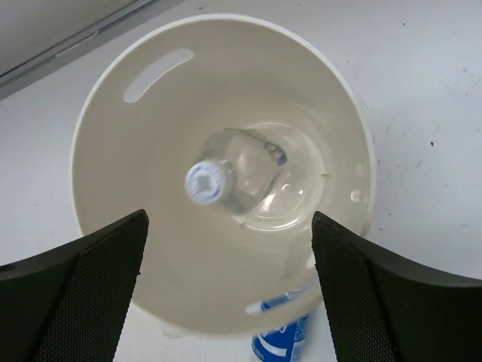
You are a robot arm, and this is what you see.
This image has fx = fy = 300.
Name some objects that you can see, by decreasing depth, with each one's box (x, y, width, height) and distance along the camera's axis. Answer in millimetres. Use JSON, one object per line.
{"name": "blue can", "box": [252, 293, 57, 69], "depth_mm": 350}
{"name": "white plastic bucket", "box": [72, 15, 303, 319], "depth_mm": 243}

